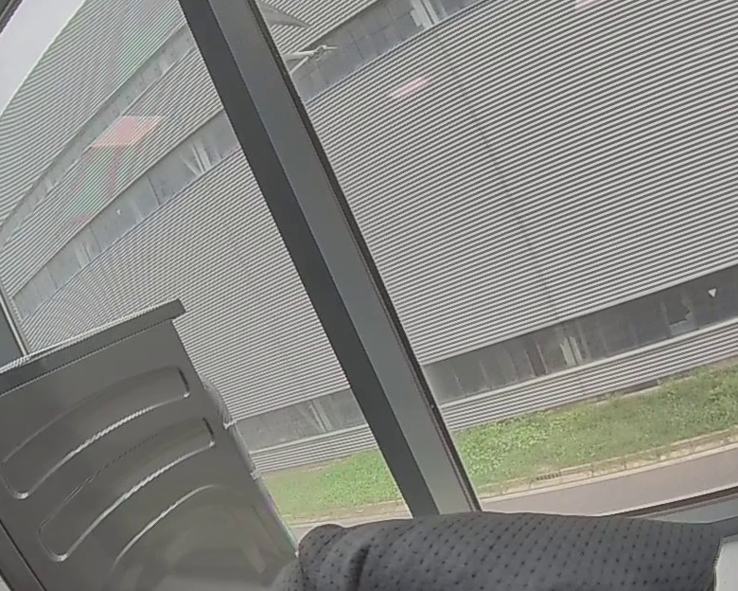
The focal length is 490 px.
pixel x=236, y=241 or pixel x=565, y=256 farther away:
pixel x=236, y=241
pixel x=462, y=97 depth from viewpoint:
33.9 inches
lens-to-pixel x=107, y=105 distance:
46.3 inches
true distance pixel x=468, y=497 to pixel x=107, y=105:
52.6 inches
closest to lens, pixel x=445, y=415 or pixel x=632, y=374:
pixel x=632, y=374
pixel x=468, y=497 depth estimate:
41.0 inches
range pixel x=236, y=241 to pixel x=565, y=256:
27.9 inches
